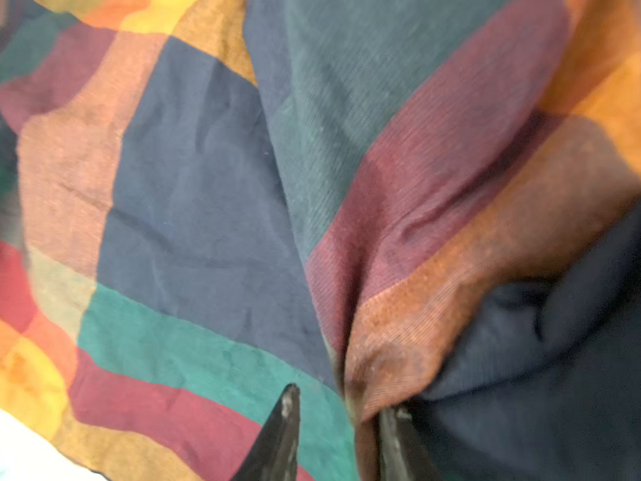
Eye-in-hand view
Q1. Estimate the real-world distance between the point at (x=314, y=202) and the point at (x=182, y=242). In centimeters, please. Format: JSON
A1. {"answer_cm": 8.5}

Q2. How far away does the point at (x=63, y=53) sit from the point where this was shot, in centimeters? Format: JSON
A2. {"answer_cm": 16.7}

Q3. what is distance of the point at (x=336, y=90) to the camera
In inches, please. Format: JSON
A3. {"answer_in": 3.4}

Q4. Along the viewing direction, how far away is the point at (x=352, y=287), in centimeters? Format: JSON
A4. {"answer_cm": 9.6}

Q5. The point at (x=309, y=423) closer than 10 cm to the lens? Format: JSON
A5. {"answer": false}

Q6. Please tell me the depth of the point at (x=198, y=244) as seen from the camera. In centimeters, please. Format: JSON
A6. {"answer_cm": 14.0}

